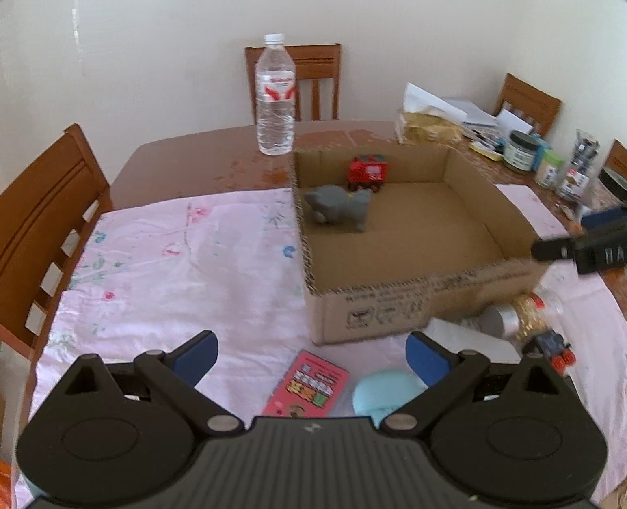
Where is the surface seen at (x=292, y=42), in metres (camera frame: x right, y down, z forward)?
(-0.085, -0.861, 1.009)

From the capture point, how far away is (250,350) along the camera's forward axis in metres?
0.25

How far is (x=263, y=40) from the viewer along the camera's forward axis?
981 mm

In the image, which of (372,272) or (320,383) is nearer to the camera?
(320,383)

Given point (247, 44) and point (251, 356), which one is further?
point (247, 44)

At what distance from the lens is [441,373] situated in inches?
3.95

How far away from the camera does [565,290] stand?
0.30 m

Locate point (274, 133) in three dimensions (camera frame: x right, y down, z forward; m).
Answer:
(-0.068, -0.210, 0.493)

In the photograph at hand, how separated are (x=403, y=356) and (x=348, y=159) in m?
0.27

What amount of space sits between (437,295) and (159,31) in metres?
1.32

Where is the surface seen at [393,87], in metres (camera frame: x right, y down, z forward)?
(0.368, -0.774, 1.209)

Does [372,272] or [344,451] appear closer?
[344,451]

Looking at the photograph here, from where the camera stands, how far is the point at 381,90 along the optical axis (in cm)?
121.8

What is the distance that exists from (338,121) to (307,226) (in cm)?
41.6

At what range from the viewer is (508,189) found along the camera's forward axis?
0.47 meters

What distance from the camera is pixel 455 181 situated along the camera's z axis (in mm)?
412

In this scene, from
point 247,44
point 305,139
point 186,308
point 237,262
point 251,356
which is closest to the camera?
point 251,356

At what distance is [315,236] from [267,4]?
111.3 cm

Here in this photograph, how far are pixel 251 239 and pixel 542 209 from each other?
50.1cm

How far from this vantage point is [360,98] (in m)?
1.24

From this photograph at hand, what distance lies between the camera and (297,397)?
0.21 m

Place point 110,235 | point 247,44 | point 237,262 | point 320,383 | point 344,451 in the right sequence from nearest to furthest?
point 344,451, point 320,383, point 237,262, point 110,235, point 247,44

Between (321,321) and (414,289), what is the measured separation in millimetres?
75
